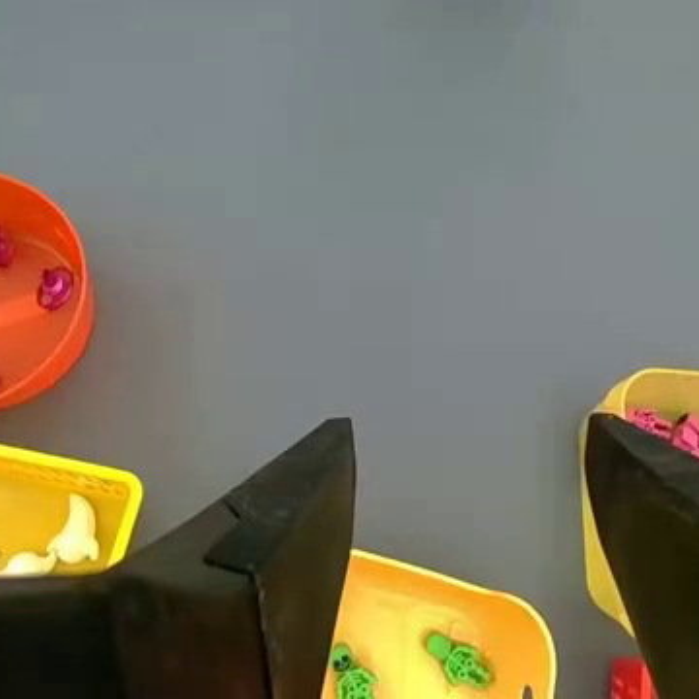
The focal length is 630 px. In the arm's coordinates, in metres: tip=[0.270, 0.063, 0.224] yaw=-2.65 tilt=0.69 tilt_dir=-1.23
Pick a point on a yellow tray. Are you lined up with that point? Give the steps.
Yellow tray: pixel (404, 602)
Where the gripper would land, going straight down: (375, 524)
Error right in the image: about 0.016 m
Error up in the image: about -0.038 m
Image right, in the arm's axes = (cos(yaw), sin(yaw)) = (cos(-2.65), sin(-2.65)) = (-0.882, -0.472)
Image up, in the arm's axes = (-sin(yaw), cos(yaw)) = (0.472, -0.882)
Move = error right * image right + error up * image up = 0.016 * (-0.882, -0.472) + (-0.038) * (0.472, -0.882) = (-0.032, 0.026) m
Target = tip + move = (0.270, 0.063) + (-0.032, 0.026) = (0.238, 0.089) m
Length of the move = sqrt((-0.032)^2 + 0.026^2) = 0.041 m
Lined up (within 0.02 m)? 0.041 >= 0.02, so no
